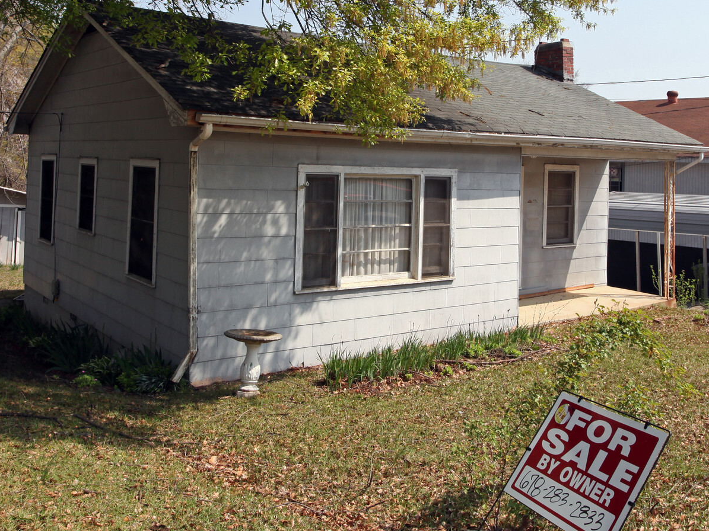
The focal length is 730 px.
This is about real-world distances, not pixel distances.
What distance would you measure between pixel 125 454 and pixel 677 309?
37.8 ft

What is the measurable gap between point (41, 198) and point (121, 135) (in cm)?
417

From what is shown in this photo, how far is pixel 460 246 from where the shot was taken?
10.7 metres

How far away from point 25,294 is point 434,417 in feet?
31.6

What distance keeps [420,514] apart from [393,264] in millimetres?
5047

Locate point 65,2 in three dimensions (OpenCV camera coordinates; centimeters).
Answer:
(-366, -334, 884)

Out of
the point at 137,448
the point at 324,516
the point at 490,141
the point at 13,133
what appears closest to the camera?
the point at 324,516

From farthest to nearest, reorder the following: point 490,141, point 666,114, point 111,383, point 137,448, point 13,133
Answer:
1. point 666,114
2. point 13,133
3. point 490,141
4. point 111,383
5. point 137,448

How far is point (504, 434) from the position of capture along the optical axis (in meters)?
5.82

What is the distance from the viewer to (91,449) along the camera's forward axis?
20.8ft

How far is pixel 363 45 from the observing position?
25.1ft

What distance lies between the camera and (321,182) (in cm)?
922

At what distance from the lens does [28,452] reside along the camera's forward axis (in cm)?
611

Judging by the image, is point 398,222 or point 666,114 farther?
point 666,114

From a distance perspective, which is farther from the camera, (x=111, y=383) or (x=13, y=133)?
(x=13, y=133)

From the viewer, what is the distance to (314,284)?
9287 millimetres

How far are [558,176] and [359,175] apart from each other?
21.7 ft

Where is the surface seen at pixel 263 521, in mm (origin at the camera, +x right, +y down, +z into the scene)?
(-646, 1789, 5230)

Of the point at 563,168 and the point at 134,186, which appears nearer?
the point at 134,186

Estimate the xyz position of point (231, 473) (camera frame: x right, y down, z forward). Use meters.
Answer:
(-1.03, 1.72, 6.15)

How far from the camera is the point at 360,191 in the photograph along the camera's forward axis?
31.5 feet

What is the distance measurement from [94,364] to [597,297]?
32.9 feet

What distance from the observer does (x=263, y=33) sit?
33.6 feet
